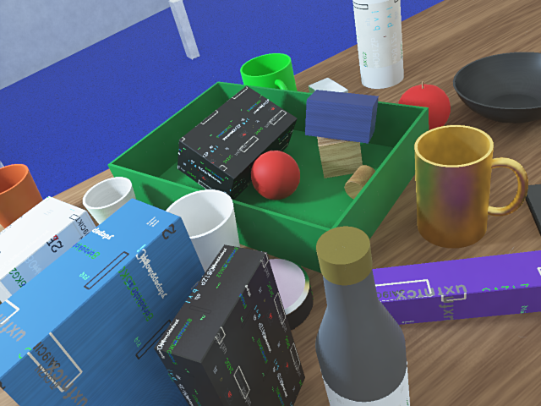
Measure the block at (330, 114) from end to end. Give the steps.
Actual size: about 9.1 cm
Opposite edges: (306, 111), (375, 120)
Apparent size = sqrt((375 - 306)^2 + (120 - 111)^2) = 70 px
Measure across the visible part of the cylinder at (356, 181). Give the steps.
Actual size: about 4.6 cm
Opposite edges: (347, 193), (369, 166)
Apparent size = sqrt((369 - 347)^2 + (193 - 166)^2) = 35 px
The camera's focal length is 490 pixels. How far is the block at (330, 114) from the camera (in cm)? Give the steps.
Depth = focal length * actual size / apparent size = 490 * 9.1 / 70 = 63.7 cm
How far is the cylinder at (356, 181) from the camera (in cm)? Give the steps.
Depth = focal length * actual size / apparent size = 490 * 4.6 / 35 = 64.4 cm
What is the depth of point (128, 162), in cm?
74.8
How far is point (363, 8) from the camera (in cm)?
80.1
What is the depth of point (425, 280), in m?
0.485
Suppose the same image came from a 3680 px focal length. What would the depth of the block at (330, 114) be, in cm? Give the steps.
Depth = focal length * actual size / apparent size = 3680 * 9.1 / 70 = 478.4 cm
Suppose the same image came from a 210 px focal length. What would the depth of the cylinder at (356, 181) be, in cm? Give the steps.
Depth = focal length * actual size / apparent size = 210 * 4.6 / 35 = 27.6 cm
